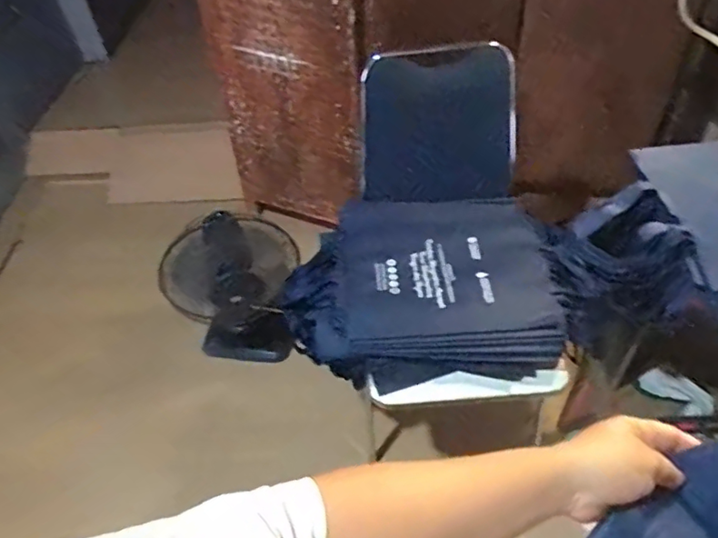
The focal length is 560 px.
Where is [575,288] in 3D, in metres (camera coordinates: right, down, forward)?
(0.433, 0.039, 1.122)

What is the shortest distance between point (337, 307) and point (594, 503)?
795 mm

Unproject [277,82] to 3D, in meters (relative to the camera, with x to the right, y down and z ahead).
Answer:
(-0.243, -0.557, 1.677)

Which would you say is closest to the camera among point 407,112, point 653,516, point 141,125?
point 653,516

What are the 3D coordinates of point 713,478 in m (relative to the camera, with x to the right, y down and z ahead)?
(0.272, 0.161, 0.432)

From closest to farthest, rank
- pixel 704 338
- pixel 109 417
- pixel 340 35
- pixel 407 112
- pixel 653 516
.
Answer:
pixel 653 516 < pixel 704 338 < pixel 407 112 < pixel 340 35 < pixel 109 417

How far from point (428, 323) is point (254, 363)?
0.805 metres

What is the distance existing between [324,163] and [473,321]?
88.5cm

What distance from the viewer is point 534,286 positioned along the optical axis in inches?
43.93

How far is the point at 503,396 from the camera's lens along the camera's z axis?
108.2cm

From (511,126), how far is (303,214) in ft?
3.207

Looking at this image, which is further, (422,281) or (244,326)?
(244,326)

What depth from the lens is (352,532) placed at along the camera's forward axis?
13.80 inches

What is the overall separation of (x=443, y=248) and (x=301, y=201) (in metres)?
0.951

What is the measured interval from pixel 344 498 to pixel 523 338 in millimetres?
796

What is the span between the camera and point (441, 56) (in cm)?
119.3

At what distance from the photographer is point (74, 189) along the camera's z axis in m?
2.116

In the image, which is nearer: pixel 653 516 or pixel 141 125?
pixel 653 516

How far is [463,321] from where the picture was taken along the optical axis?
1.098 metres

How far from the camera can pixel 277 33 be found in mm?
1658

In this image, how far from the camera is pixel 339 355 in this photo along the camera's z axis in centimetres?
112.5

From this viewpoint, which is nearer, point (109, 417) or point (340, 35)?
point (340, 35)

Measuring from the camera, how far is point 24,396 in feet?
5.876
